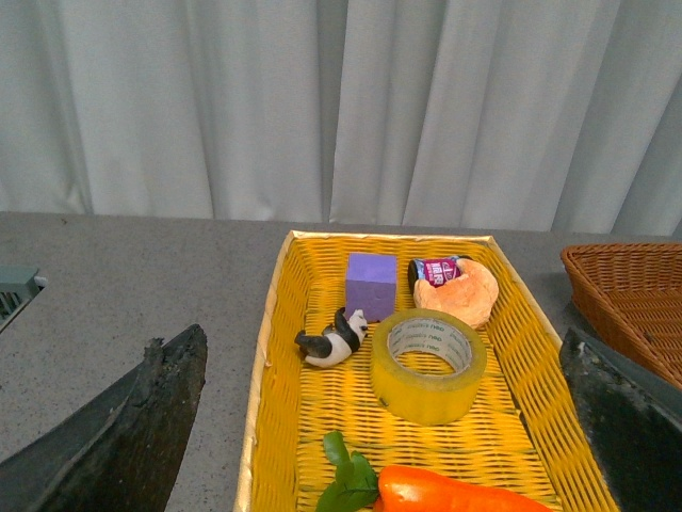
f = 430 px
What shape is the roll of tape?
A round ring
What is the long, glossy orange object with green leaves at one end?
It is a toy-like carrot.
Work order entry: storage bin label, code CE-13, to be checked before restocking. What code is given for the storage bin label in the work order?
The storage bin label's code is CE-13.
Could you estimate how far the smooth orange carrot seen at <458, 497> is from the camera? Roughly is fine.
~0.31 m.
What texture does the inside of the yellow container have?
It has a woven, basket-like texture.
